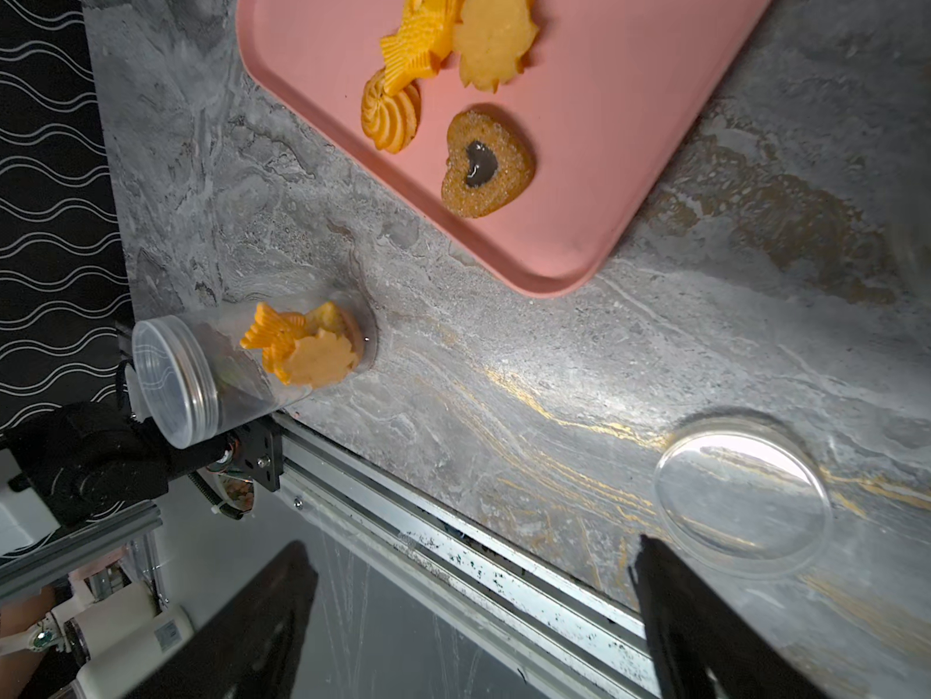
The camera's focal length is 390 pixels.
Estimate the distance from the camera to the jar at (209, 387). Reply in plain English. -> It's about 19.7 centimetres away.
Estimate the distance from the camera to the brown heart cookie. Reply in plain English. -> It's about 19.6 centimetres away.
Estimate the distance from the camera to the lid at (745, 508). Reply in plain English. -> It's about 17.5 centimetres away.
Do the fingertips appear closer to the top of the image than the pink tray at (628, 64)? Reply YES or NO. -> NO.
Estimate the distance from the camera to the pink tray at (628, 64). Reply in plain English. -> It's about 16.3 centimetres away.
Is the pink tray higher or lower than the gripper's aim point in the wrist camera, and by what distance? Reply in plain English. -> Target offset 11.2 centimetres up.
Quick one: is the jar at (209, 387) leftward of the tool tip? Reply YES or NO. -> YES
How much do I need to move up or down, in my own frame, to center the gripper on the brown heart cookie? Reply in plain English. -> Move 7.0 centimetres up.
